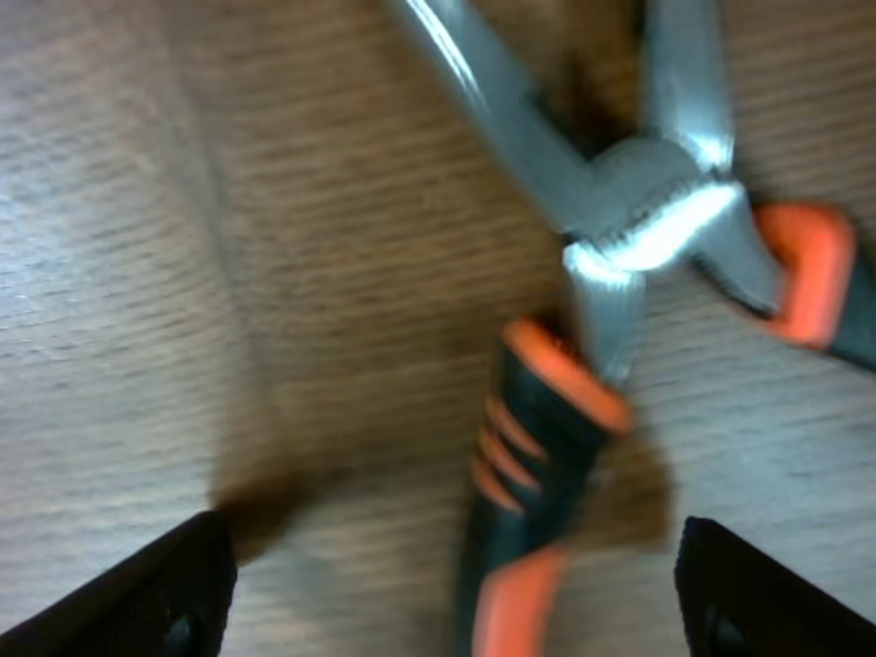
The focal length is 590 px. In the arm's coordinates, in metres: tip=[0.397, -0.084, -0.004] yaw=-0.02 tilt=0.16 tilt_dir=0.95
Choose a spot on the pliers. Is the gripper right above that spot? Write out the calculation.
Pliers: pixel (645, 207)
Going straight down, the gripper lands at: (453, 543)
Error right in the image ≈ 0.023 m
Error up in the image ≈ 0.054 m
Image right, in the arm's axes = (cos(yaw), sin(yaw)) = (cos(-0.02), sin(-0.02)) = (1.000, -0.020)
Image up, in the arm's axes = (-sin(yaw), cos(yaw)) = (0.020, 1.000)
Move = error right · image right + error up · image up = 0.023 · (1.000, -0.020) + 0.054 · (0.020, 1.000) = (0.024, 0.054) m
Goal = tip + move = (0.397, -0.084) + (0.024, 0.054) = (0.421, -0.030) m
Length of the move = √(0.024² + 0.054²) = 0.059 m
Lined up (within 0.02 m)? 0.059 ≥ 0.02, so no
